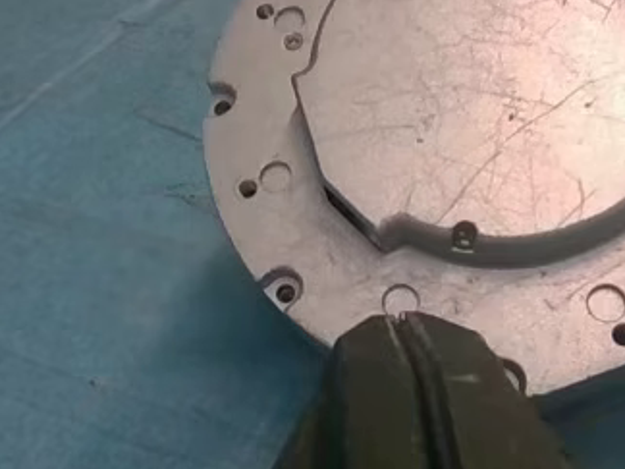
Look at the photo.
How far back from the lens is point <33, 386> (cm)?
It's about 13.4 cm away.
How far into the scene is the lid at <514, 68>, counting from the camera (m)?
Estimated at 0.115 m.
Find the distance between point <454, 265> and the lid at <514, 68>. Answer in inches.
Straight line: 1.2 in.
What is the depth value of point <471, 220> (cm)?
About 10.6 cm.
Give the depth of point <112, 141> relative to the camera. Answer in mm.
About 188 mm.
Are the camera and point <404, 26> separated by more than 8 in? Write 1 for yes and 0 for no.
0
